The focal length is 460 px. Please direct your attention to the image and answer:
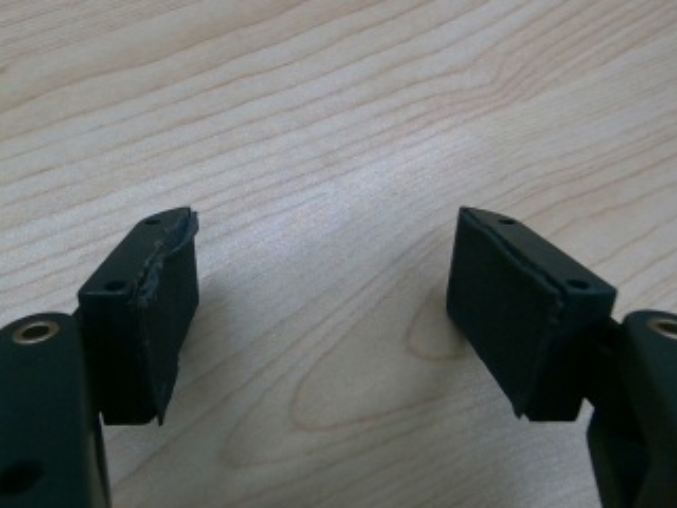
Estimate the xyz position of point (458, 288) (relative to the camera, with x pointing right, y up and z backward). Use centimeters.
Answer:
(2.5, -0.7, -10.1)

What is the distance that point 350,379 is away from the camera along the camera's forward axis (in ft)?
0.329

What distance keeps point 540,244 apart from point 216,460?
73 millimetres

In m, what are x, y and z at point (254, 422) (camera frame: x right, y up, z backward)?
(-0.018, -0.035, -0.094)

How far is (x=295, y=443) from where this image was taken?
9.3 centimetres

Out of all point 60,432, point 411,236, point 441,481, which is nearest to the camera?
point 60,432

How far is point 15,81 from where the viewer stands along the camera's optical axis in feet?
0.418

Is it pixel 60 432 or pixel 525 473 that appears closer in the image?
pixel 60 432

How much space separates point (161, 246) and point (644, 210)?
122 millimetres

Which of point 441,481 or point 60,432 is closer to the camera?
point 60,432

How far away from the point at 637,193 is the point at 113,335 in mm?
133

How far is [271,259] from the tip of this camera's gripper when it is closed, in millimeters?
12

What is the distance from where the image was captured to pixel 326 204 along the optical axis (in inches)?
4.69

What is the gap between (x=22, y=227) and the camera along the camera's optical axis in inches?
4.23

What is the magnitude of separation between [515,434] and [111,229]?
0.340ft

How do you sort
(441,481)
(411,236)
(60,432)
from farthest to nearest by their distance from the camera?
(411,236) > (441,481) > (60,432)

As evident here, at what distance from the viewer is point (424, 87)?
14.0 centimetres

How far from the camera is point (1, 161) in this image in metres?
0.115

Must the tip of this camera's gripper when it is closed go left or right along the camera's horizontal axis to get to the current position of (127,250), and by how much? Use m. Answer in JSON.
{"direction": "left", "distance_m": 0.030}

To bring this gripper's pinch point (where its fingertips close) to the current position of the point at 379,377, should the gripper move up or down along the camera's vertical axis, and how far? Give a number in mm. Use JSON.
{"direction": "down", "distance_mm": 31}

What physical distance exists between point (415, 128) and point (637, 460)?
0.310ft

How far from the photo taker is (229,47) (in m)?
0.141

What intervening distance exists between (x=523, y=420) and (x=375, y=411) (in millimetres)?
31

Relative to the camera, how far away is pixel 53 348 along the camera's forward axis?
2.34 inches

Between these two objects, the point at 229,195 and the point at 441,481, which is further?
the point at 229,195

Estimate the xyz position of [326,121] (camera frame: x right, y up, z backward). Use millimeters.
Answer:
(-4, 38, -131)

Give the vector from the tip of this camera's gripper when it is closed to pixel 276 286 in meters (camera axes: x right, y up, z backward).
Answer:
(-0.009, -0.012, 0.000)
